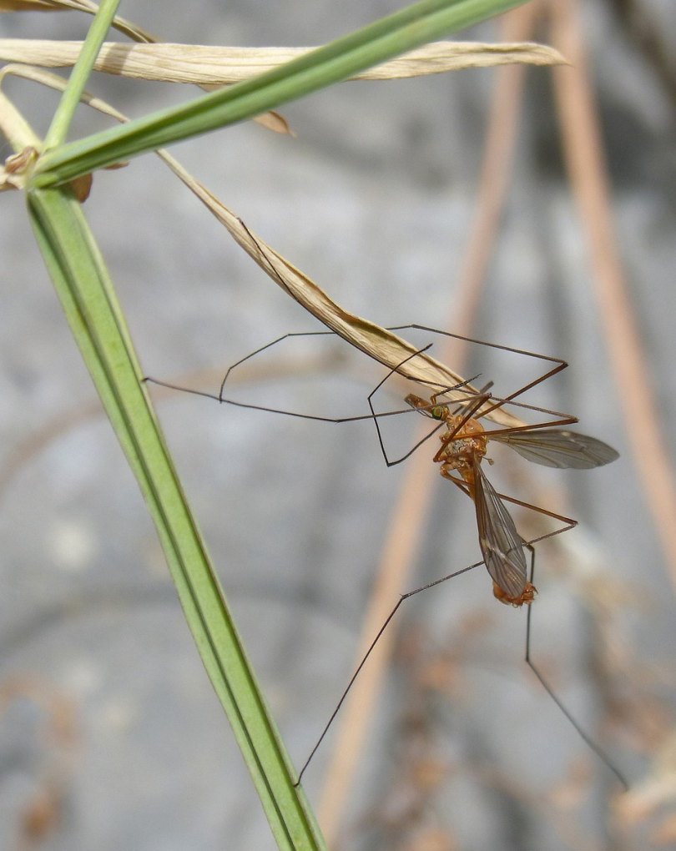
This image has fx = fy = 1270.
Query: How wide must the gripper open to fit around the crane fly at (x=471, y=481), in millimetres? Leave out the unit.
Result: 31
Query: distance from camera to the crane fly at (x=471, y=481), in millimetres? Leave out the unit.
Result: 91
